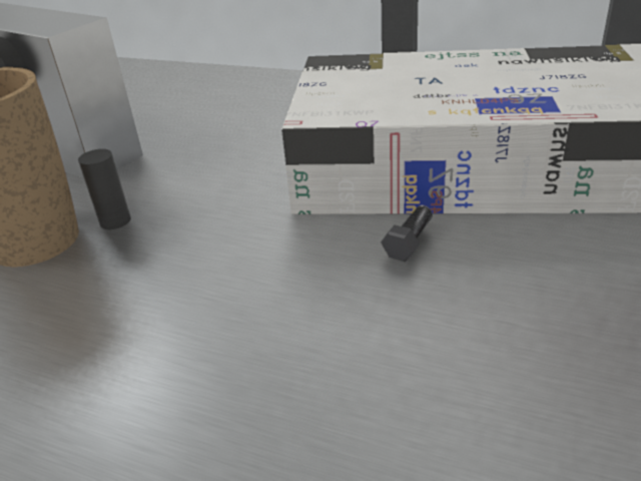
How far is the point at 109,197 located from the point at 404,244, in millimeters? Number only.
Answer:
192
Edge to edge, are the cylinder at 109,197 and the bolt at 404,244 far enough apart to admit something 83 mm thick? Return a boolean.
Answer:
true
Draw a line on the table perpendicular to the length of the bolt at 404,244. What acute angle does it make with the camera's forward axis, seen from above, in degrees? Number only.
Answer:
59
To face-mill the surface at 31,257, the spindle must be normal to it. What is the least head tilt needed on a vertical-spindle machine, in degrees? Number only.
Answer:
84
